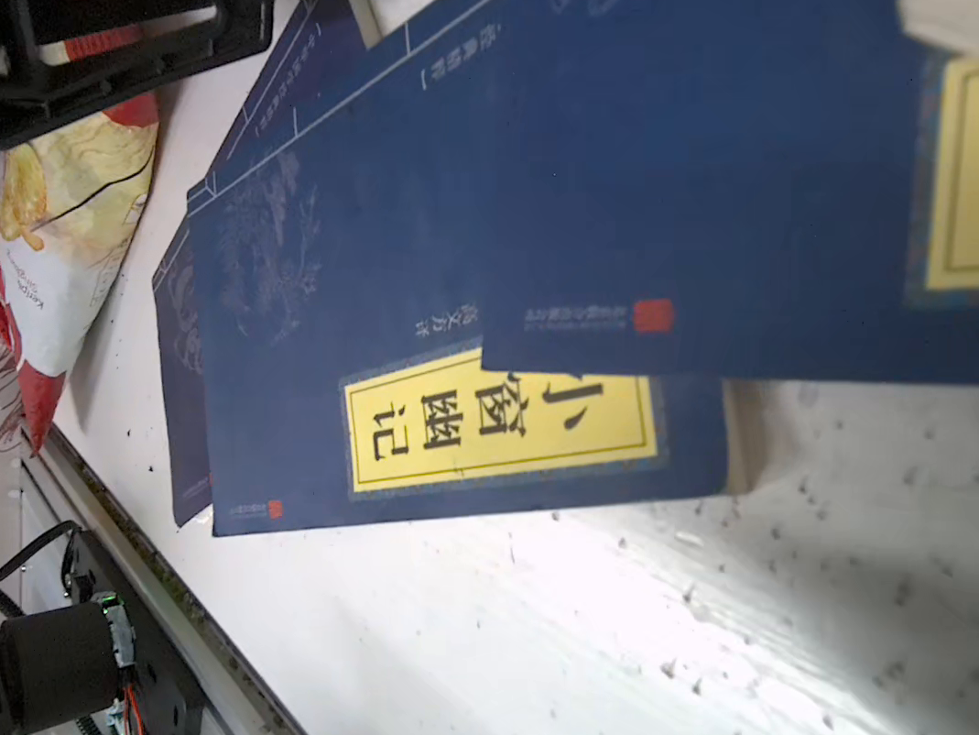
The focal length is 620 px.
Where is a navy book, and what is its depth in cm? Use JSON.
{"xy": [363, 419], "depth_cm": 18.3}
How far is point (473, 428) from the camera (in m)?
0.157
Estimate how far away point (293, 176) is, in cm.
20.1
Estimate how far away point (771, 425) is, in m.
0.122
